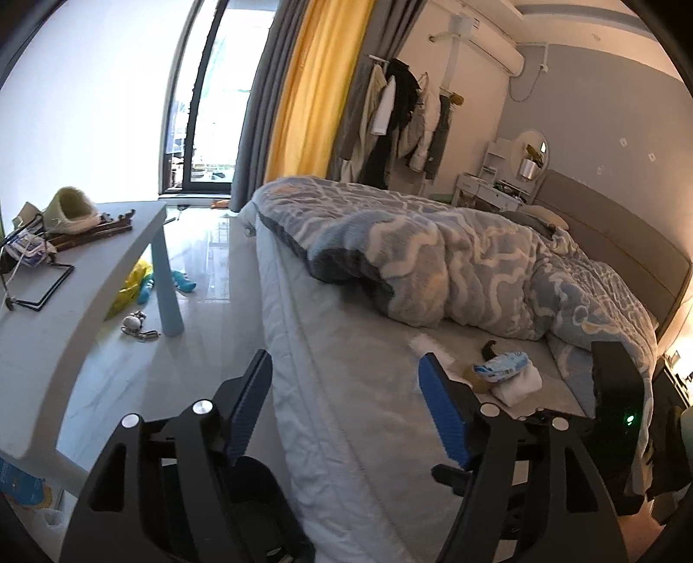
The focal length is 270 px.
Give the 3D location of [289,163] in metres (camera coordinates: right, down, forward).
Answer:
(-0.379, -0.860, 1.686)

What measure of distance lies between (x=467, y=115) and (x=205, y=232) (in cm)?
241.5

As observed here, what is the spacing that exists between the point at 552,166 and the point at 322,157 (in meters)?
1.974

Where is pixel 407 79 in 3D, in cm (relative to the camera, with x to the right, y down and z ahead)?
(43.2, -142.4, 136.9)

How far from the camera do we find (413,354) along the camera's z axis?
344mm

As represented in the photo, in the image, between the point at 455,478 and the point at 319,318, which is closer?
the point at 455,478

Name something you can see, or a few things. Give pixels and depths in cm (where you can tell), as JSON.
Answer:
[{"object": "light blue table", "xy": [87, 295]}, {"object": "patterned duvet", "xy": [455, 260], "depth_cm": 40.6}, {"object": "blue wrapper", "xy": [503, 371], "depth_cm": 29.2}, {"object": "grey bed sheet", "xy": [347, 390], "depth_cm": 28.5}]

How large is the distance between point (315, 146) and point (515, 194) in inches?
67.71

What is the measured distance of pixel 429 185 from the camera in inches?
80.98

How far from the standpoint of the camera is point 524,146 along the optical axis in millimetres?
1823

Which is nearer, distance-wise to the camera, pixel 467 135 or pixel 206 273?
pixel 206 273

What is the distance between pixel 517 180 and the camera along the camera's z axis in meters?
1.924

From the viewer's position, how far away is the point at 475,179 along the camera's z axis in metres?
2.123

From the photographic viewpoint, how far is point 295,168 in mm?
1704

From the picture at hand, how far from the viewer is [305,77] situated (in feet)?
4.441

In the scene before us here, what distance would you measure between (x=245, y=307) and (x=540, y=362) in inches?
38.71

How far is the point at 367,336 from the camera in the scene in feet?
1.175

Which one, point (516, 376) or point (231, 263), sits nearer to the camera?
point (516, 376)
